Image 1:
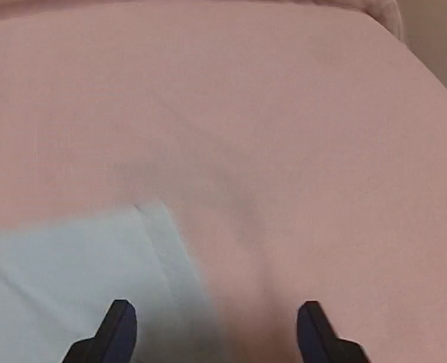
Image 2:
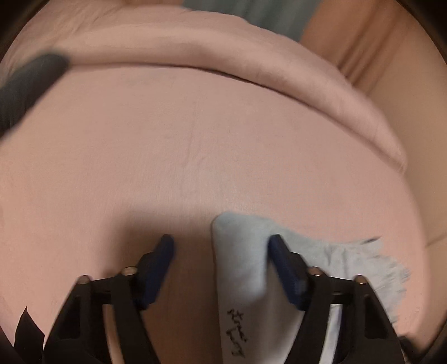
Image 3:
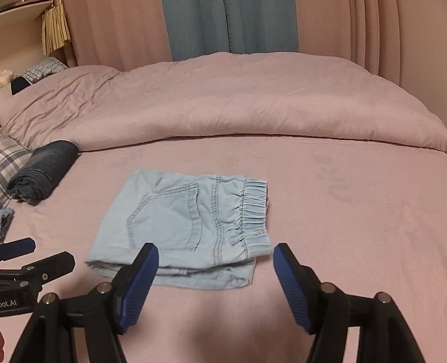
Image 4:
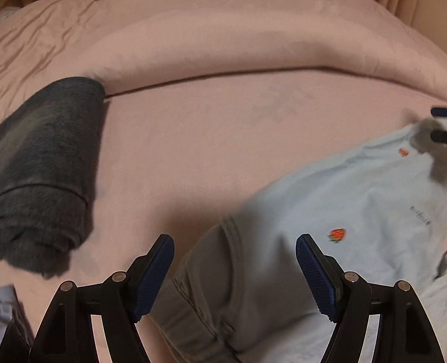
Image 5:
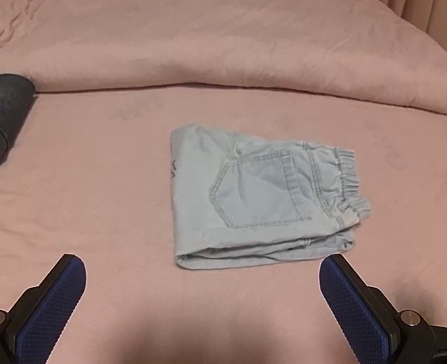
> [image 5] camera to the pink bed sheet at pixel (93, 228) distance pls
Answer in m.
about 0.318 m
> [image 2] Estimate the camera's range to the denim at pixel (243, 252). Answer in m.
about 0.110 m
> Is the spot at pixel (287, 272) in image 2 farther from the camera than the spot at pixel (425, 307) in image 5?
no
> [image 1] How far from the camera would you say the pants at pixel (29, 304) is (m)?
about 0.120 m
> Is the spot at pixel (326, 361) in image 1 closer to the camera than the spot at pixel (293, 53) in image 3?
yes
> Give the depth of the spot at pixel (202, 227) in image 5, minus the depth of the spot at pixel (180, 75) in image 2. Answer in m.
0.072 m
